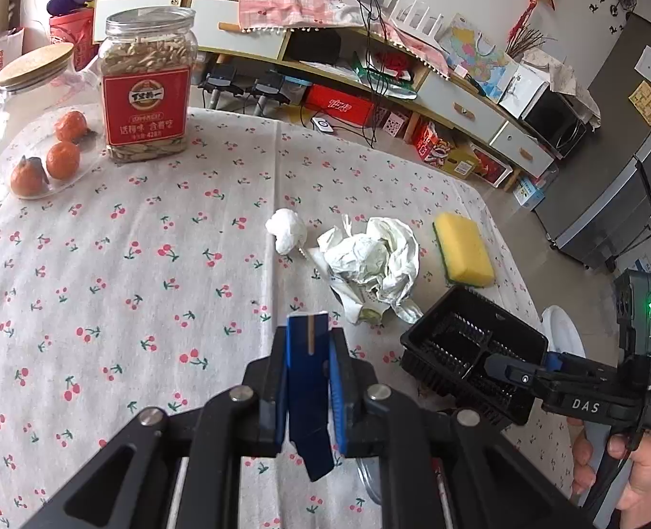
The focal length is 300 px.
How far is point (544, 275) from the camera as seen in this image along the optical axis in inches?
45.03

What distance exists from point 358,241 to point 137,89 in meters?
0.232

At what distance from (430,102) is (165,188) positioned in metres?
1.144

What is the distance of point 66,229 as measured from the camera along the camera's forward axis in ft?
0.570

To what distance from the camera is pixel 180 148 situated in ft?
0.862

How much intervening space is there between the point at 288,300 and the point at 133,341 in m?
0.118

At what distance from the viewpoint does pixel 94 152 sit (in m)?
0.223

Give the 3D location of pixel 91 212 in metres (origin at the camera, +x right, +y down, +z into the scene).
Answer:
(-0.200, -0.045, 0.192)

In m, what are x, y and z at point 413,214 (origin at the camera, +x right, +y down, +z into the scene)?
(0.109, -0.062, 0.351)

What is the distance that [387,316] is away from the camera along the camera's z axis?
254 millimetres

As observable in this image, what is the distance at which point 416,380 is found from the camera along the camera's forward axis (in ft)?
0.745

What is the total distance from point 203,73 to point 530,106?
4.564 feet

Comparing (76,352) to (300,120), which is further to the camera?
(300,120)

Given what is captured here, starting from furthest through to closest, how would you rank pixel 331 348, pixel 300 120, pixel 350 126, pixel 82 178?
1. pixel 350 126
2. pixel 300 120
3. pixel 82 178
4. pixel 331 348

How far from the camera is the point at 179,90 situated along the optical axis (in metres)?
0.206

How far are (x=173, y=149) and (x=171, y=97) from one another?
0.205 feet

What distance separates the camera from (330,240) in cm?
24.1

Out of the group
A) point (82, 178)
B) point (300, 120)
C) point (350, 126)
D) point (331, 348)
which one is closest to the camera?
point (331, 348)

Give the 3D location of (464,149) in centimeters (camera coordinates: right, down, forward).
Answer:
(70.1, -56.9, 127.5)

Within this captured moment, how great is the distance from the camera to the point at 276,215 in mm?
241

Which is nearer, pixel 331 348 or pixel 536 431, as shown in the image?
pixel 331 348

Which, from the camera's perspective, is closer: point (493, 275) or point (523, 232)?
point (493, 275)

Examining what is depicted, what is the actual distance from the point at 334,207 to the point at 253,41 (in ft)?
2.920
